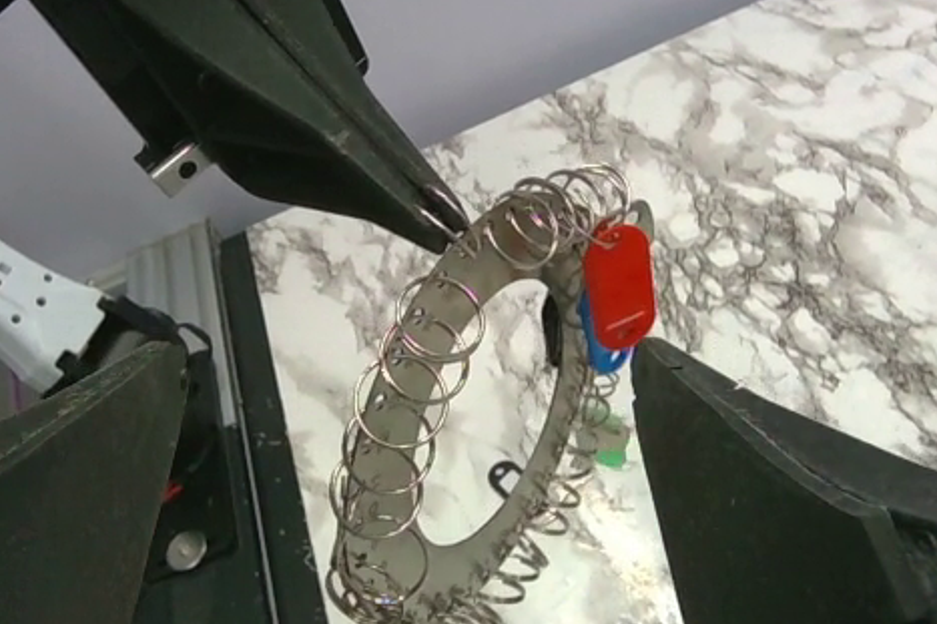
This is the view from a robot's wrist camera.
(1) does the gripper need to shift left to line up with the red tag located at (620, 283)
Solution: nope
(2) Report the distance the red tag located at (620, 283) lies ahead of the fingertips along the gripper's heading. I need it in centimeters. Number only.
Solution: 4.4
